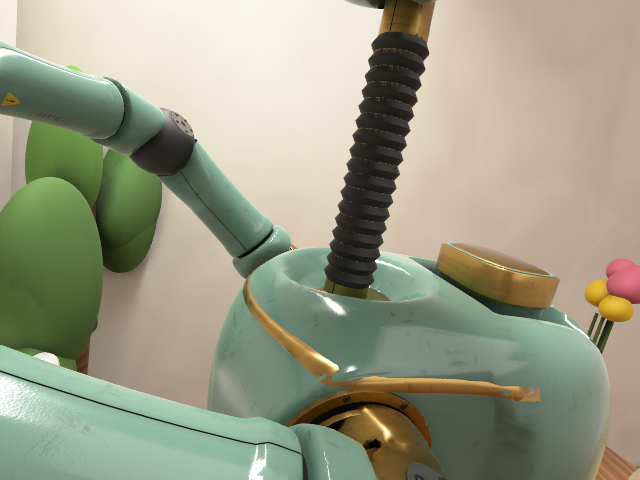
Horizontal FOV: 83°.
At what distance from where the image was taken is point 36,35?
35.79 inches

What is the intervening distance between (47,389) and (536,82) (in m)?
1.507

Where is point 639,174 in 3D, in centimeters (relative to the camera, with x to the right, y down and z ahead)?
(125.4, -25.7, 141.9)

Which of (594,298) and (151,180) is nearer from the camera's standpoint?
(151,180)

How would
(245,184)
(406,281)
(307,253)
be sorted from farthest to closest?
1. (245,184)
2. (307,253)
3. (406,281)

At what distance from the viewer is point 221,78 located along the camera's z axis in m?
1.022

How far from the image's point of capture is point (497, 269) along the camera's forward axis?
295mm

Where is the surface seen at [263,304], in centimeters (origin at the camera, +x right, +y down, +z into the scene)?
(-4.1, 4.7, 26.1)

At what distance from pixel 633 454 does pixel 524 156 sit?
1719 millimetres

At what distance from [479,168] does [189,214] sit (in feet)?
3.221

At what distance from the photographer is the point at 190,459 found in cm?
11.1

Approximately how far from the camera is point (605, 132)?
1.339 meters

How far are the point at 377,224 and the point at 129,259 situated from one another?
3.044 ft

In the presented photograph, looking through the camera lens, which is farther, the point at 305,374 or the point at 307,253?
the point at 307,253

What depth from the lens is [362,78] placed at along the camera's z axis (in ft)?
3.625

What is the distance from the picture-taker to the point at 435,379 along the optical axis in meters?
0.209

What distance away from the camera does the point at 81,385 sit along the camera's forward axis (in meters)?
0.117

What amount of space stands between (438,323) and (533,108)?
1318 mm

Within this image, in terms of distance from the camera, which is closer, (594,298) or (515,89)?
(594,298)

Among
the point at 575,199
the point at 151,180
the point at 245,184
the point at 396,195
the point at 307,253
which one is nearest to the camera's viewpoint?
the point at 307,253

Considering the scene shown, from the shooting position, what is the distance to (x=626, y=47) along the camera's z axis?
1.273 metres

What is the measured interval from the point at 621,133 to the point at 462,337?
5.252ft

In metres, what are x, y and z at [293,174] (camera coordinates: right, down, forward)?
(-0.083, -0.205, 1.130)
